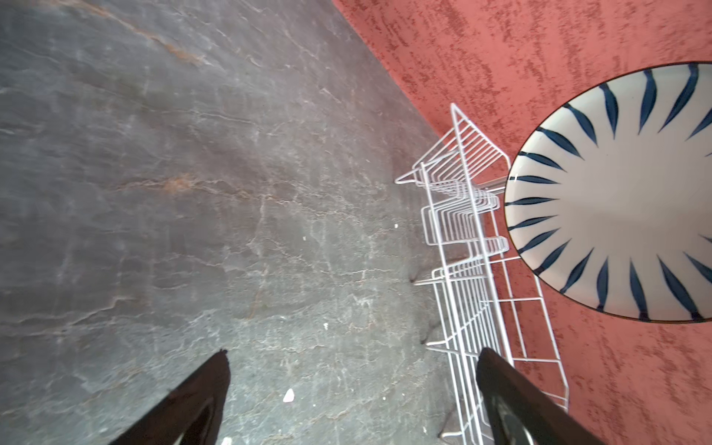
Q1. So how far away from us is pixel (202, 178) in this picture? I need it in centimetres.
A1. 18.5

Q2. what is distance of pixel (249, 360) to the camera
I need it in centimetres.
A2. 18.1

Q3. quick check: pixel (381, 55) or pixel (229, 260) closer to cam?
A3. pixel (229, 260)

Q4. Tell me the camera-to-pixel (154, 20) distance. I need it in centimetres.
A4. 18.4

